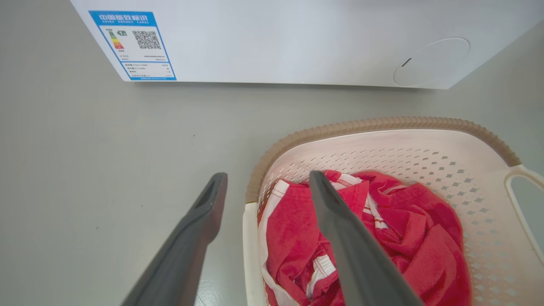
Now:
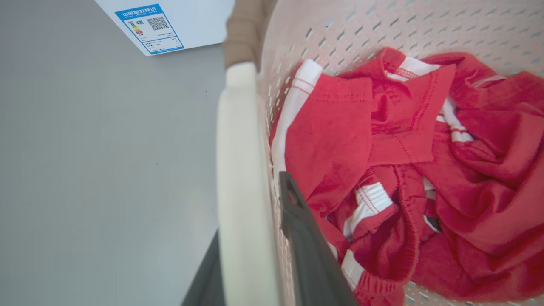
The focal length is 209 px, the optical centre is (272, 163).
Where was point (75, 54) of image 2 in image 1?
[158, 176]
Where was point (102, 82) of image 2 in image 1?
[173, 195]
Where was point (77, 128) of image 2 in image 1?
[150, 224]
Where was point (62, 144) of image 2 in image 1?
[136, 235]
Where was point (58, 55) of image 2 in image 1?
[147, 175]
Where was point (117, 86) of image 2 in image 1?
[181, 199]
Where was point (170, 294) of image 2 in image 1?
out of view
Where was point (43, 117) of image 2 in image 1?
[128, 215]
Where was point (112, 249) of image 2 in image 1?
out of view
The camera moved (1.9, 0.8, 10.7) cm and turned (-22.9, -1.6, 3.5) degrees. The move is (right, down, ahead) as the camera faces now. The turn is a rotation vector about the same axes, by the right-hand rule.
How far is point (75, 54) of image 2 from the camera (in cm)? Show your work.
Same point in image 1: (158, 176)
Lens distortion: too large to triangulate
Depth by eye: about 17.2 cm
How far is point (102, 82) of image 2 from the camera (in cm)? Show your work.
Same point in image 1: (173, 195)
Lens distortion: too large to triangulate
Depth by eye: about 17.4 cm
